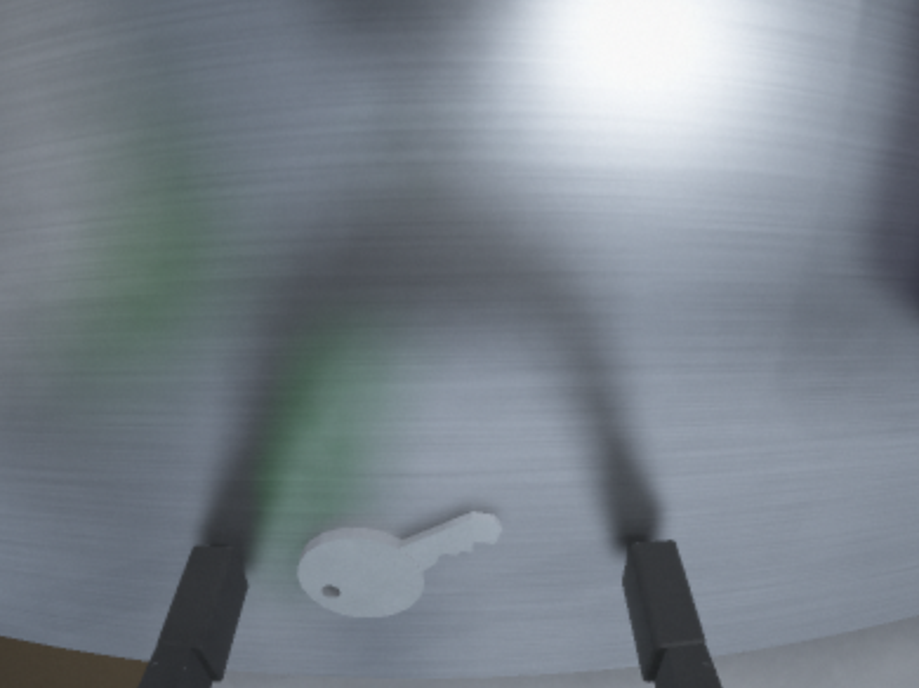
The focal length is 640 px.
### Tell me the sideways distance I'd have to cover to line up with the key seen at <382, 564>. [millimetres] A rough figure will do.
left 9 millimeters

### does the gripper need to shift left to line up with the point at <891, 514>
no

